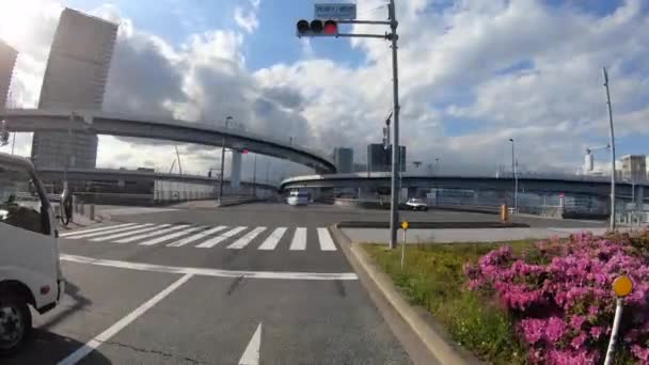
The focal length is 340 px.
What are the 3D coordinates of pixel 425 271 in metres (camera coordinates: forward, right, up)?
(6.86, 2.07, -1.83)

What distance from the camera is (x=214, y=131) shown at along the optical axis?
5897cm

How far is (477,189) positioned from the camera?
73.9 metres

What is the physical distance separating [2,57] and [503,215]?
36904 millimetres

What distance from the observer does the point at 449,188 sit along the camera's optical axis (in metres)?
74.2

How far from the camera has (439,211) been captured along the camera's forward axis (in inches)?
1601

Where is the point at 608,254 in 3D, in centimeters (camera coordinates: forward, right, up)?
(456, 387, -98)

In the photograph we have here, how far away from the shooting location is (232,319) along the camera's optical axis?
195 inches

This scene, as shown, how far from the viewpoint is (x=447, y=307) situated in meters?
4.60

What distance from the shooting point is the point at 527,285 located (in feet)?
12.9

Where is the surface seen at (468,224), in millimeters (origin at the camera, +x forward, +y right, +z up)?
(19266, 8252, -2423)

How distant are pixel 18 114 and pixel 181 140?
84.1ft

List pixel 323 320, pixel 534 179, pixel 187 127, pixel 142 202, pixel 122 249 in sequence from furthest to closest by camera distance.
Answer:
pixel 534 179
pixel 187 127
pixel 142 202
pixel 122 249
pixel 323 320

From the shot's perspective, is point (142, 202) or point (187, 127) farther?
point (187, 127)

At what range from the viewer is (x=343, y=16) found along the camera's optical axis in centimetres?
844

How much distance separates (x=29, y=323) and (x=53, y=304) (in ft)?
0.92

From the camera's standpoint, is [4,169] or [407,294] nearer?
[4,169]

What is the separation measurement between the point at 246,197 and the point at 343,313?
58343 mm

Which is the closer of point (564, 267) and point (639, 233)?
point (564, 267)

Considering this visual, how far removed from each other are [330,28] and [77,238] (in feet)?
38.6

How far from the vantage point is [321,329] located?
15.4ft

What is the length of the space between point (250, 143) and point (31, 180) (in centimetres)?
6187

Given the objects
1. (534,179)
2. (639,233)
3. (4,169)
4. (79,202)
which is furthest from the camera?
(534,179)
